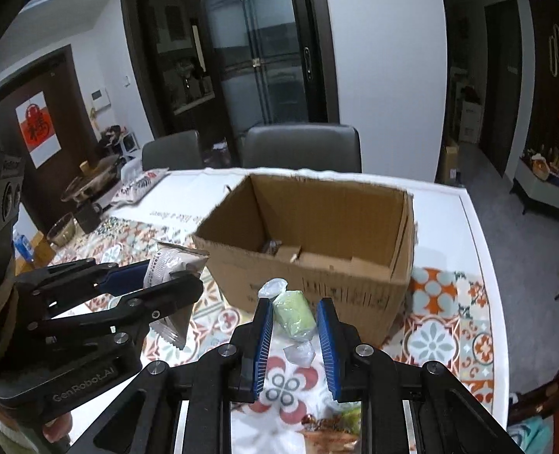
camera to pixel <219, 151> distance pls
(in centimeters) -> Looks like 237.8 centimeters.
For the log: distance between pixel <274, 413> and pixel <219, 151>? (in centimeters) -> Around 246.5 centimeters.
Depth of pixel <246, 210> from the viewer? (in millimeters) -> Around 359 millimeters.
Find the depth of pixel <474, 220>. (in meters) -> Close to 0.396 meters.
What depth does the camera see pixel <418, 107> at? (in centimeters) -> About 97.9 centimeters.
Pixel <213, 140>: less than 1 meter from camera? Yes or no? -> No.
